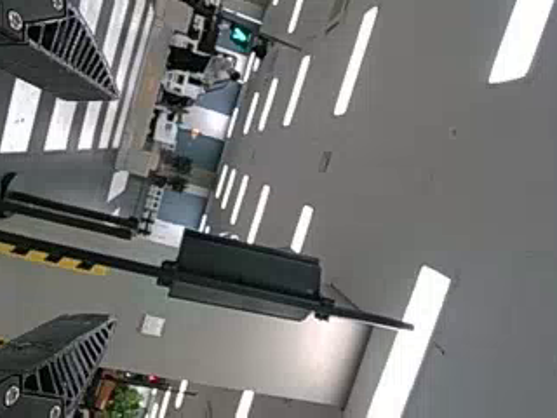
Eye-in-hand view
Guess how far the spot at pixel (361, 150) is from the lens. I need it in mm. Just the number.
3627

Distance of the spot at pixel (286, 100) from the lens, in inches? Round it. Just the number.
271

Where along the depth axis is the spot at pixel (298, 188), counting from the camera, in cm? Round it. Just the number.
504

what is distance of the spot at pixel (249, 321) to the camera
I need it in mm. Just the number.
2498

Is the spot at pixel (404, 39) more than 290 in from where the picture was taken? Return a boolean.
false

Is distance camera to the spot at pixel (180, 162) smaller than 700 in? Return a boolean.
true

